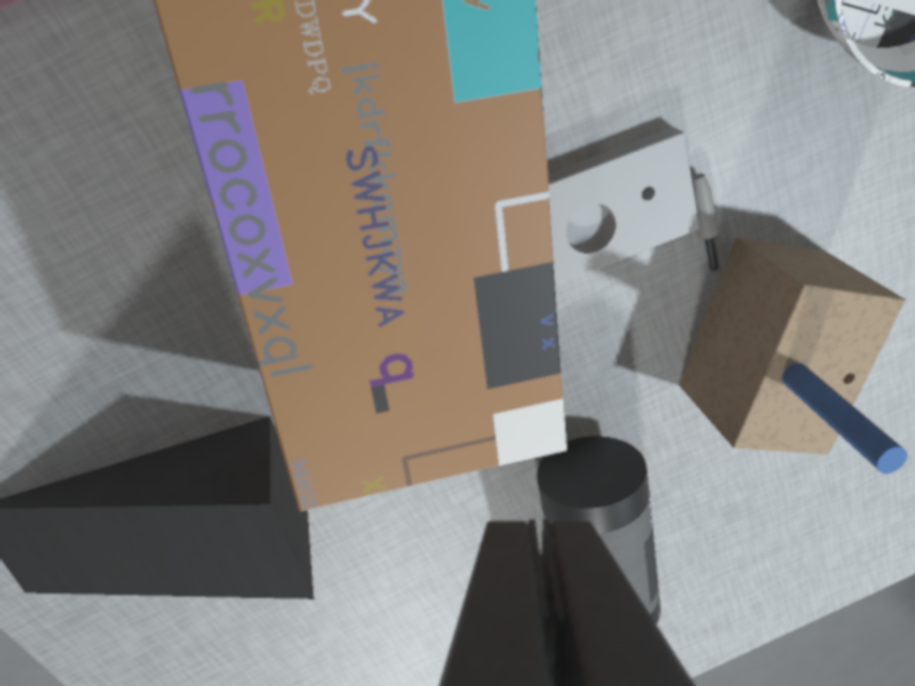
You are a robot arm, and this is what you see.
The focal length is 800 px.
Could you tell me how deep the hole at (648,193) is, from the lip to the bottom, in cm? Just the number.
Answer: 0.5
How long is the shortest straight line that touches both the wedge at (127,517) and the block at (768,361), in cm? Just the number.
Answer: 18.4
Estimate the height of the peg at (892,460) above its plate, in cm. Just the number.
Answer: 6.0
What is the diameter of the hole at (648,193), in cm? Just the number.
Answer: 0.6
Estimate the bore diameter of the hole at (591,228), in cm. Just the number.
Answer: 2.2
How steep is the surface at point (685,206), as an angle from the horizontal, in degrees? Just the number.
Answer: 0
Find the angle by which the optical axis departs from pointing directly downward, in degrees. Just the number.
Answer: 30
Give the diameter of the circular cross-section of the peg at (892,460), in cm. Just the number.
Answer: 1.1
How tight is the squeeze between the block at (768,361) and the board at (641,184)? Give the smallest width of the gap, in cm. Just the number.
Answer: 2.5
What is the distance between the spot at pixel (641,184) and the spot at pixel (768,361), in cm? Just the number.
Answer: 8.8
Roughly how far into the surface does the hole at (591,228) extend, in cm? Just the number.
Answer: 0.6
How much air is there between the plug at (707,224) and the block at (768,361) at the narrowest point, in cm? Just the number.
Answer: 0.6
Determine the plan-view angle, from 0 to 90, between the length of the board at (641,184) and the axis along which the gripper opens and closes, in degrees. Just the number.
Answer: 18
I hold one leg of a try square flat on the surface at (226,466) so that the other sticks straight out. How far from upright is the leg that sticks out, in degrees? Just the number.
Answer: 90
